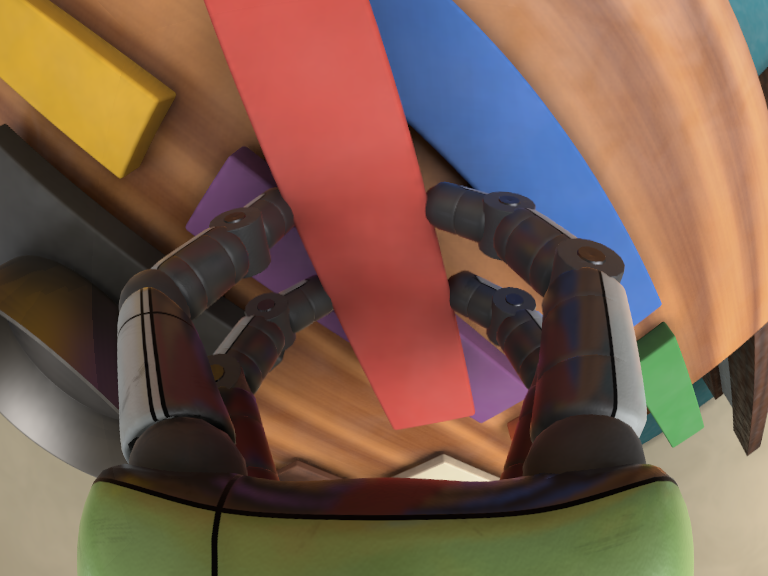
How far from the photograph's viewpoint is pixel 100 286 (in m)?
0.161

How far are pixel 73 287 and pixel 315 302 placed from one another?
13.4 cm

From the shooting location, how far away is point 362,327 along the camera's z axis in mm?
146

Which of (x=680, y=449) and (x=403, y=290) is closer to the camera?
(x=403, y=290)

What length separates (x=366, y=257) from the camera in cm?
12.8

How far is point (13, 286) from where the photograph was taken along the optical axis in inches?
4.55

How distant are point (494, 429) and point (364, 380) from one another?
0.122 m

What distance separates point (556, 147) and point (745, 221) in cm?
17.4

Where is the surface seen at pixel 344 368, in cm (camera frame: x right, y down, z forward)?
(-2.5, 5.1, 23.2)

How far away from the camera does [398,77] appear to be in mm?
117

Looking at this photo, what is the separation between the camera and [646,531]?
0.99 inches

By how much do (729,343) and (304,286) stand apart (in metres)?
0.355

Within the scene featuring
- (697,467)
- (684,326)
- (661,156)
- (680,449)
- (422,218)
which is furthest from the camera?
(680,449)

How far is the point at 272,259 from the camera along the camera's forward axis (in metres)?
0.163

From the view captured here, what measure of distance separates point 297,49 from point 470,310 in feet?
0.340

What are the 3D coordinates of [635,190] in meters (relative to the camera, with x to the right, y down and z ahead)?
(0.130, -0.050, 0.157)

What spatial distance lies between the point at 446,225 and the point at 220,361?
8.2 cm

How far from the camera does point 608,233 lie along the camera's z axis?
0.153 meters

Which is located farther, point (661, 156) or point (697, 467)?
point (697, 467)

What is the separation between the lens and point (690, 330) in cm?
21.7

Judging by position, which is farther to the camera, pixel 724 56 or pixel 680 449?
pixel 680 449

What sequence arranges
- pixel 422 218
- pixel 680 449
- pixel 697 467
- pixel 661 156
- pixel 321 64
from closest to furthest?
pixel 321 64 → pixel 422 218 → pixel 661 156 → pixel 697 467 → pixel 680 449

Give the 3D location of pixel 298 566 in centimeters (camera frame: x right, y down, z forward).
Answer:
(-0.7, 2.4, 2.5)
